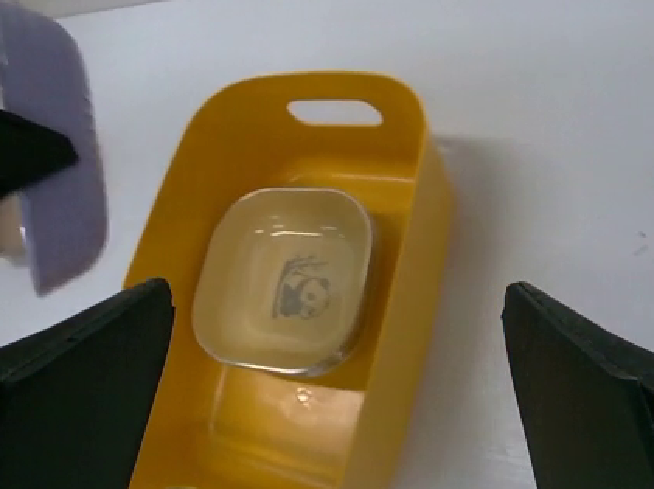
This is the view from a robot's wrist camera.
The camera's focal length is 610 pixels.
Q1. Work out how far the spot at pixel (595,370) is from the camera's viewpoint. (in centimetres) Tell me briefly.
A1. The camera is 9.0 centimeters from the spot at pixel (595,370).

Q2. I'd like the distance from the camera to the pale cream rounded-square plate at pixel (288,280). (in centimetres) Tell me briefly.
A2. It's about 49.9 centimeters away.

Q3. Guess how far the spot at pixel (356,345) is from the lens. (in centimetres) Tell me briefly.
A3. I'd estimate 44.1 centimeters.

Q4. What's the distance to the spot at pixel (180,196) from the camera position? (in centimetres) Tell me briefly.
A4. About 48.6 centimeters.

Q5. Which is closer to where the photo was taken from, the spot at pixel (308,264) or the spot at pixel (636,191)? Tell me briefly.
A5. Going with the spot at pixel (636,191).

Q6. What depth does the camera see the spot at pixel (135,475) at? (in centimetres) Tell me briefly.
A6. That's 42.4 centimeters.

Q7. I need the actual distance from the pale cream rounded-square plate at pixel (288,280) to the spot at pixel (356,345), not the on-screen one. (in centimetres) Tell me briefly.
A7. 8.9 centimeters or so.

